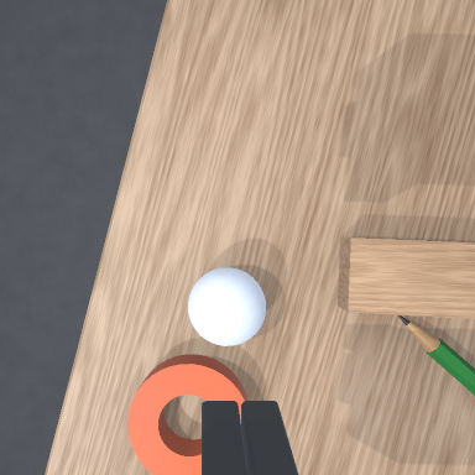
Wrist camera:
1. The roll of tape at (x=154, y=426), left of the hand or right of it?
Hmm, left.
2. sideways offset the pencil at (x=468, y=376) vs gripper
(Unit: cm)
It comes to 12.7 centimeters to the right.
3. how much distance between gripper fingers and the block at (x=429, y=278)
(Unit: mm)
It's 143 millimeters.
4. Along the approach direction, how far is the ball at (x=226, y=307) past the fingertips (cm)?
About 8.6 centimeters, forward only.
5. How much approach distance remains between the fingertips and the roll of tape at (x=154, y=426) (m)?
0.094 meters in the pointing direction.
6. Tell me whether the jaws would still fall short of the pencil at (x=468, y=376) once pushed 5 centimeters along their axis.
Yes
